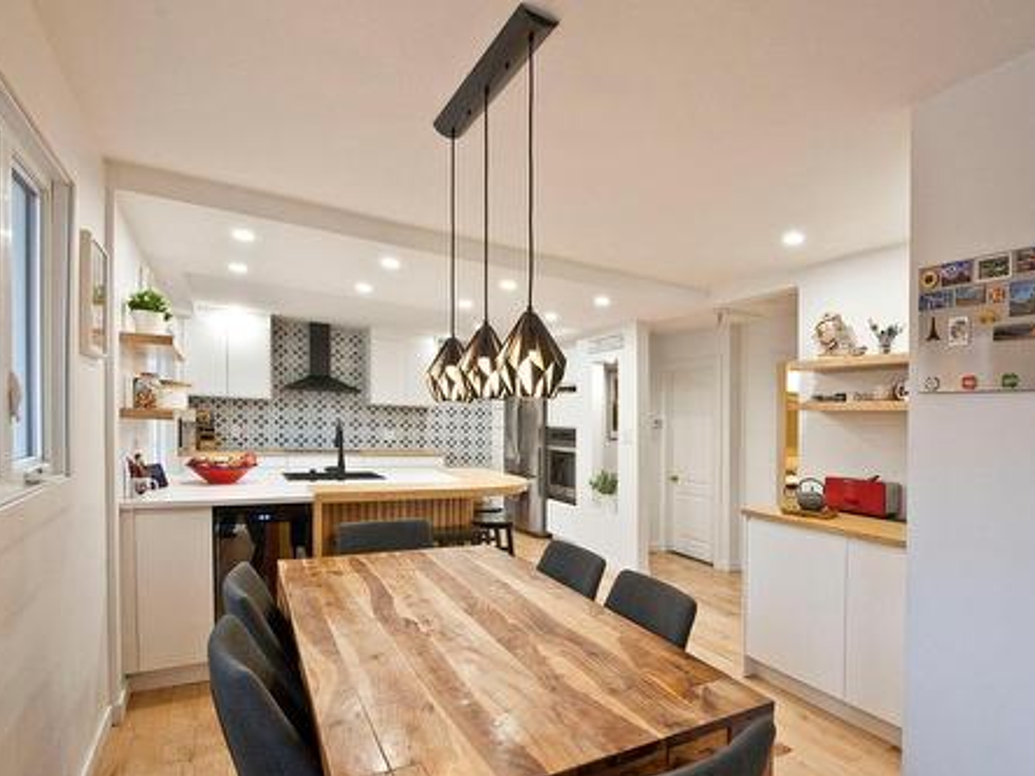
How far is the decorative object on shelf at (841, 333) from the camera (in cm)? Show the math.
Opposite edges: (816, 346), (865, 346)
Physical size ~ 27.4 cm
Size in the image = 865 - 816 = 49 px
Focal length ~ 580 px
Distance = focal length * physical size / size in the image = 580 * 27.4 / 49 = 324.3 cm
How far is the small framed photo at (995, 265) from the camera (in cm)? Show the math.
Opposite edges: (976, 266), (1010, 266)
Physical size ~ 9.5 cm
Size in the image = 1010 - 976 = 34 px
Distance = focal length * physical size / size in the image = 580 * 9.5 / 34 = 162.1 cm
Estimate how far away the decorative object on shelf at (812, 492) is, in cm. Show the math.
Opposite edges: (810, 477), (810, 512)
Physical size ~ 18.0 cm
Size in the image = 512 - 477 = 35 px
Distance = focal length * physical size / size in the image = 580 * 18.0 / 35 = 298.3 cm
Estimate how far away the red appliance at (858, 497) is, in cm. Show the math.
Opposite edges: (823, 494), (902, 499)
Physical size ~ 40.8 cm
Size in the image = sqrt((902 - 823)**2 + (499 - 494)**2) = 79 px
Distance = focal length * physical size / size in the image = 580 * 40.8 / 79 = 299.5 cm
